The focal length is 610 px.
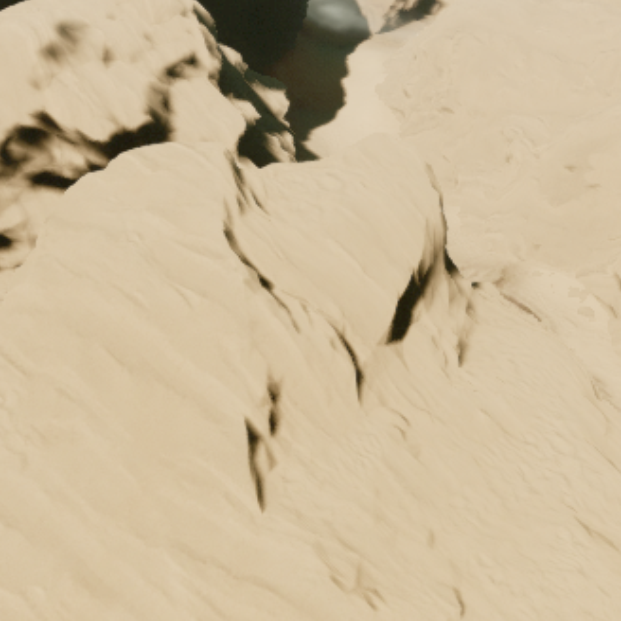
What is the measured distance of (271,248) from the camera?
1801 cm

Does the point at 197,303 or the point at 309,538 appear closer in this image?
the point at 309,538

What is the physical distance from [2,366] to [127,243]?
4.44 m

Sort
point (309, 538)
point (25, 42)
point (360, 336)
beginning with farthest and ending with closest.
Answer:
point (25, 42) > point (360, 336) > point (309, 538)

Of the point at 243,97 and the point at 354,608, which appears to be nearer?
the point at 354,608

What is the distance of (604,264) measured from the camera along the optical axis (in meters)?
35.5

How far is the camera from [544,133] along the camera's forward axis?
41238 millimetres

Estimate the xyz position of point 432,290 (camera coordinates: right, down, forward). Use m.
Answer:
(4.35, -0.62, 21.06)

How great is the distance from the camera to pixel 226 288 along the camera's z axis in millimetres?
15812

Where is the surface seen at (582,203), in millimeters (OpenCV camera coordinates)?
(17527, -6767, 38009)

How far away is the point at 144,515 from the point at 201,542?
5.45 ft

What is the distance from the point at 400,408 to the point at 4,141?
23658mm

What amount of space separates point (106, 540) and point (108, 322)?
536cm

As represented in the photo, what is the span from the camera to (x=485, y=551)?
14.1m

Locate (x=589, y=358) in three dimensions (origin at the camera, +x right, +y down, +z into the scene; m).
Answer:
(15.72, 2.71, 32.13)

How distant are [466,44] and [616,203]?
16.9 metres

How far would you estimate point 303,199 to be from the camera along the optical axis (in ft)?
65.0

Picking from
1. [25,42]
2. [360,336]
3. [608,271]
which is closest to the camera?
[360,336]

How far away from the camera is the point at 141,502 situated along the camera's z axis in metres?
14.3

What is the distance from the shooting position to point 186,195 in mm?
18122

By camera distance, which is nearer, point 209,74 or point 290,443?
point 290,443

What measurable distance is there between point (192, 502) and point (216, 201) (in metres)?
8.31

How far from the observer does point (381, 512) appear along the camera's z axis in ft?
47.0
